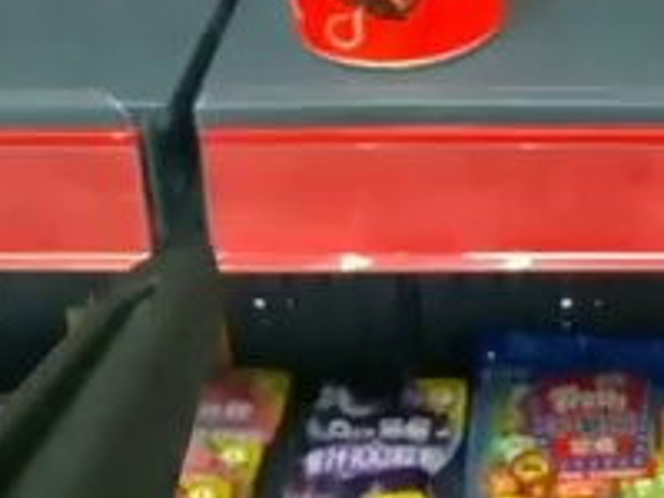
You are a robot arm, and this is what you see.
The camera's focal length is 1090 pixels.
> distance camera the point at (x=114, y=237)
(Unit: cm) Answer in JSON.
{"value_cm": 33.3}
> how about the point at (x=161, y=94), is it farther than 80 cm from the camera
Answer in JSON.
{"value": false}
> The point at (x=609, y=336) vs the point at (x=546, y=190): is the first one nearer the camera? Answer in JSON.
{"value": false}
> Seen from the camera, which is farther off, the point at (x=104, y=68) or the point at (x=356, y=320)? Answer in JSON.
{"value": "point at (x=356, y=320)"}
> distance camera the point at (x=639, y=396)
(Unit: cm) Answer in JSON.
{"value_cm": 68.7}
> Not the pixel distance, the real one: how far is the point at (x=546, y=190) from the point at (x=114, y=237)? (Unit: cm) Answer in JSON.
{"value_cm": 12.5}
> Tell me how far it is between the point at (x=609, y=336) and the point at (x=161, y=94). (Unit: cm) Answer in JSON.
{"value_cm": 48.2}
